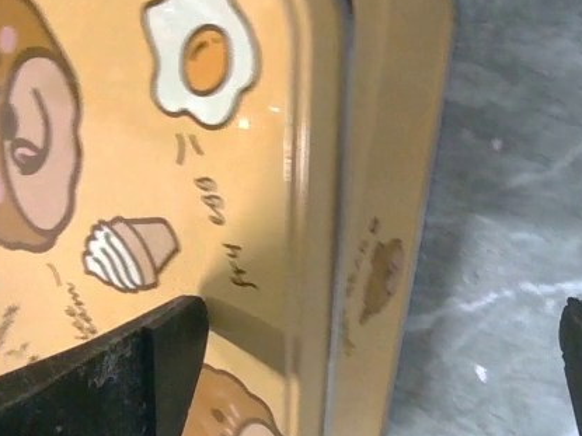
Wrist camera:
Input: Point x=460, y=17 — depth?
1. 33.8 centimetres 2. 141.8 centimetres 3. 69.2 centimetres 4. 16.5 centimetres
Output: 4.
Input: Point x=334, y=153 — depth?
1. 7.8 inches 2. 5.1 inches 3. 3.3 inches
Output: 2.
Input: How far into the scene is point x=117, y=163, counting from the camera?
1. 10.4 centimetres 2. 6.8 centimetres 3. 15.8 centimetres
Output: 3.
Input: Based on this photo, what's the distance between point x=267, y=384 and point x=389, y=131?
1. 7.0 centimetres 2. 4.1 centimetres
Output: 1.
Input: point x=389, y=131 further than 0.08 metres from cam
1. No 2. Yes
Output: 2.
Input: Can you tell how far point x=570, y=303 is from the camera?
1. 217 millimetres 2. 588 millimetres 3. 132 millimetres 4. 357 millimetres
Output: 3.
